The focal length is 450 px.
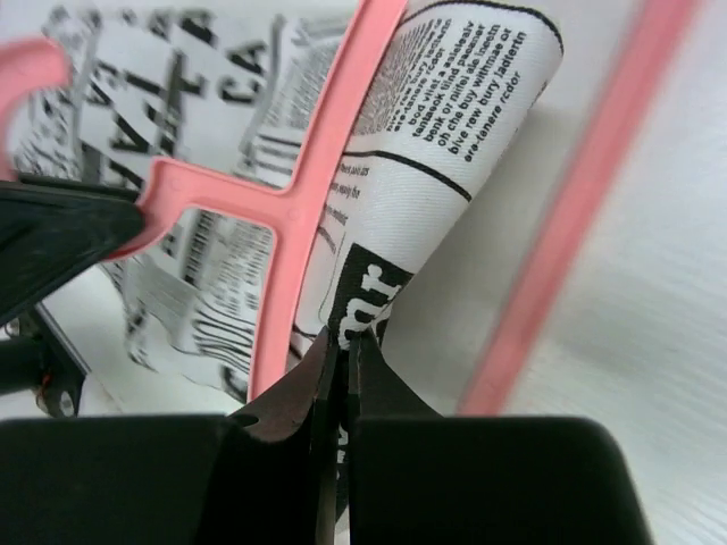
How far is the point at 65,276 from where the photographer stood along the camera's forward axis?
0.533 feet

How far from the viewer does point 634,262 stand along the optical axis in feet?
0.534

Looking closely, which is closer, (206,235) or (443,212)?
(443,212)

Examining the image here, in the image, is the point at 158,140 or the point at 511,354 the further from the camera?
the point at 158,140

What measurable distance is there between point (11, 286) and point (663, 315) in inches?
9.13

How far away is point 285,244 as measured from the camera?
17.1 centimetres

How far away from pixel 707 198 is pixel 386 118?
0.111m

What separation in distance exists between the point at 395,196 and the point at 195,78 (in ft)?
0.738

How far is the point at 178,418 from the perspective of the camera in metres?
0.034

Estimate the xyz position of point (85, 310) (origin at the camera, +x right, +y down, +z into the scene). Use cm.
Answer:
(-28.7, 3.6, 45.6)

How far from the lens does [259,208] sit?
0.170 m

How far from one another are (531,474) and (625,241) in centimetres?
16.0

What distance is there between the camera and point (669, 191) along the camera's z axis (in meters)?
0.155

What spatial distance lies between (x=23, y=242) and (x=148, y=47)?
0.731ft

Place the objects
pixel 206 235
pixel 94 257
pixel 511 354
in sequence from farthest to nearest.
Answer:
1. pixel 206 235
2. pixel 511 354
3. pixel 94 257

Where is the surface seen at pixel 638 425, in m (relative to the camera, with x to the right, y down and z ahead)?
(0.102, 0.056, 0.165)

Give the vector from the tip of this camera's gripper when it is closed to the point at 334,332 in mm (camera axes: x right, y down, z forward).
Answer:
(-4, -3, -16)

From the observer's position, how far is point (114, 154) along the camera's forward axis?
340mm

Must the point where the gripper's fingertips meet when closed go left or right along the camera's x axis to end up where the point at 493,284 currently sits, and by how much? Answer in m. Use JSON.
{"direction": "right", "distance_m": 0.061}

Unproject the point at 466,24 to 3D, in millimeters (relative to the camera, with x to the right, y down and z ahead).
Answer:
(27, -69, 121)

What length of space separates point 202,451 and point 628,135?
0.587ft

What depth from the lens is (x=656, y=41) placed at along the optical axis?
154 mm

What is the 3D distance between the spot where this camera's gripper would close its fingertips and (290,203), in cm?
5.5

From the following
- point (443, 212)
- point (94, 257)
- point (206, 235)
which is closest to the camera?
point (443, 212)

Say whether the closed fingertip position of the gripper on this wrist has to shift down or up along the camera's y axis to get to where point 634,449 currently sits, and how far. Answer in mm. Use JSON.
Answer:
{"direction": "down", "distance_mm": 46}

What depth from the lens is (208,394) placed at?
331 mm

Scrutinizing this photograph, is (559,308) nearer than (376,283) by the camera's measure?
No
